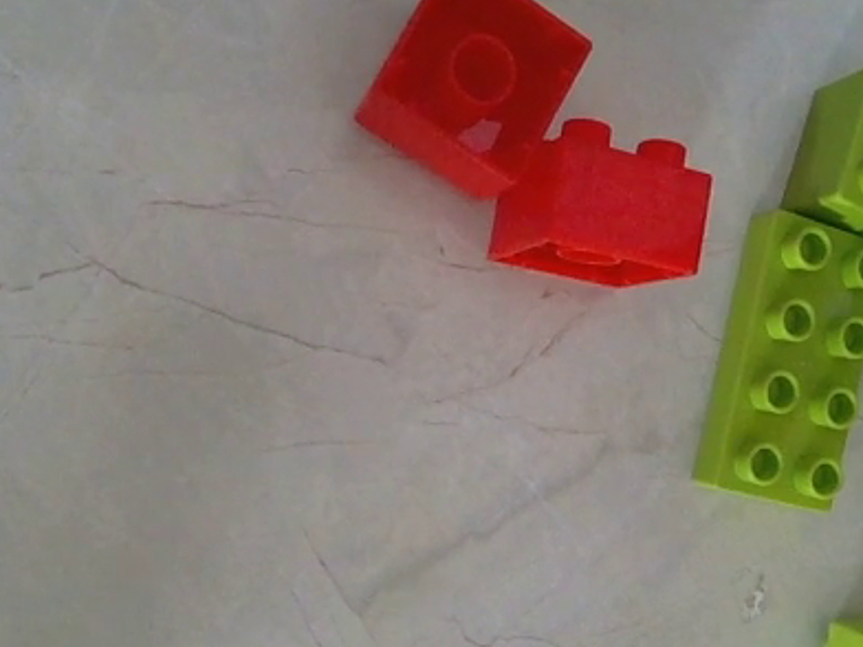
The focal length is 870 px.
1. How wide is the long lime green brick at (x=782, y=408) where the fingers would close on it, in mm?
About 33 mm across.
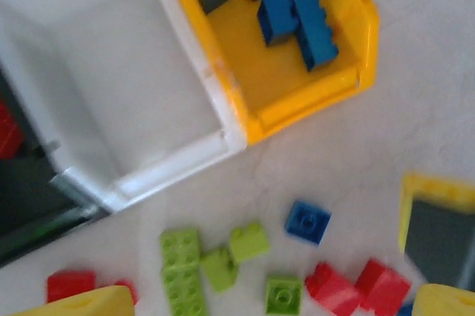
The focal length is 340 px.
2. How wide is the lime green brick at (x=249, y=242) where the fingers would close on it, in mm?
About 33 mm across.
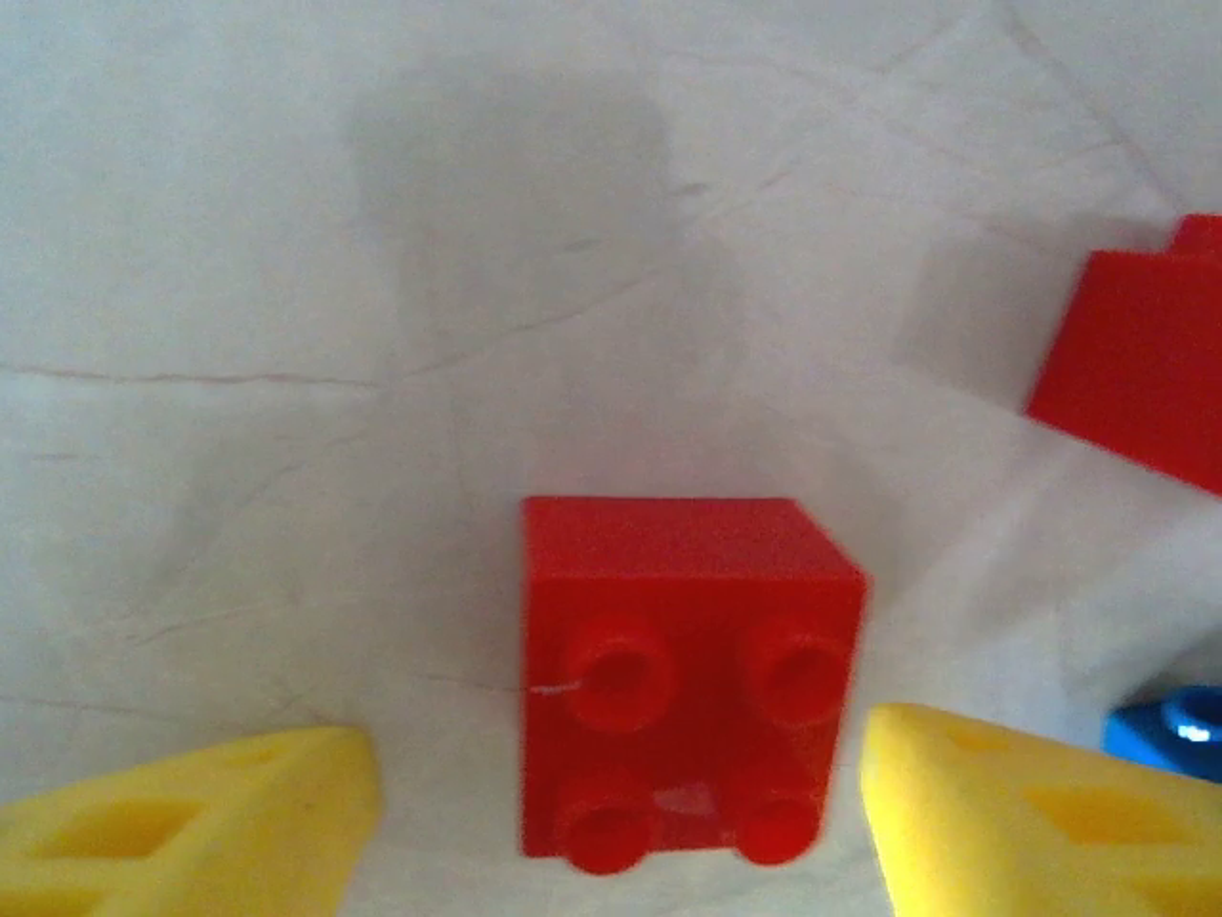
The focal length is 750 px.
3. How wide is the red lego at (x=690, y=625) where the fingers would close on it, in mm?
About 29 mm across.
